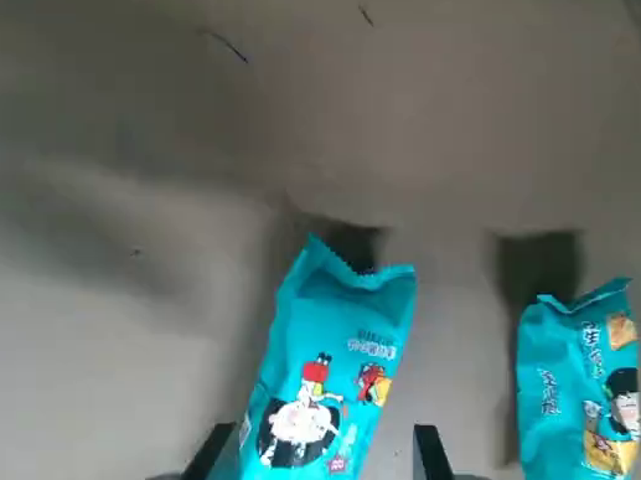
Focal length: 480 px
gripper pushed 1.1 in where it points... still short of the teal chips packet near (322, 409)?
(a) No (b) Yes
(a)
